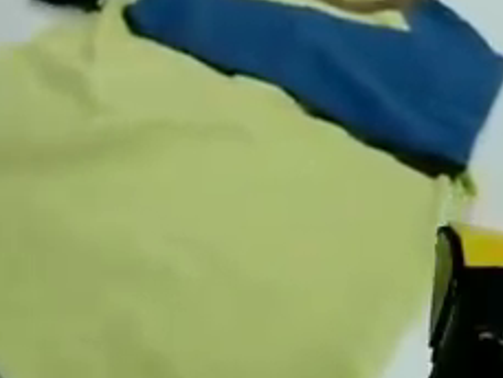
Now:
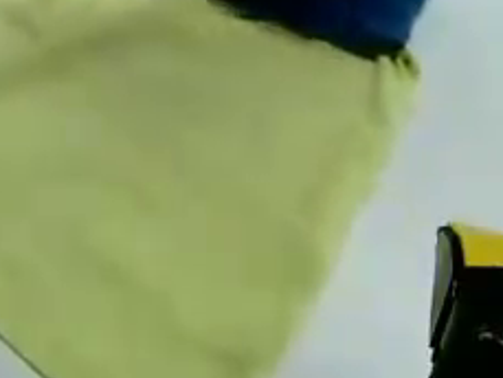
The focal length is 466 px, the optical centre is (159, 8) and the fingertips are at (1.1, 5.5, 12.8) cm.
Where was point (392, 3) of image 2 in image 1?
[451, 110]
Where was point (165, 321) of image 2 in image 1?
out of view
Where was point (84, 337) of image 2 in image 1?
out of view
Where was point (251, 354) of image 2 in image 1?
out of view
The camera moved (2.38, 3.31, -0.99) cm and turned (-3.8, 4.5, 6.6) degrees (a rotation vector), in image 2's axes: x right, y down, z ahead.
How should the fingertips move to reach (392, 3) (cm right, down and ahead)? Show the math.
In image 1: (451, 110)
Lens distortion: too large to triangulate
Depth by eye: about 28.8 cm
Right of the camera: about 15.7 cm
Down from the camera: about -0.4 cm
From the fingertips = (right, down, depth) - fingertips = (15.7, -0.4, 28.8) - (1.1, 5.5, 12.8) = (14.6, -5.9, 16.0) cm
Between the fingers? no
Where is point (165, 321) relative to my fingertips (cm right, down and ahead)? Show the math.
In image 1: out of view, so can't triangulate
Depth by eye: about 15.8 cm
Right of the camera: about 0.2 cm
Down from the camera: about 12.6 cm
From the fingertips = (right, down, depth) - fingertips = (0.2, 12.6, 15.8) - (1.1, 5.5, 12.8) = (-0.9, 7.1, 3.0) cm
Between the fingers? no
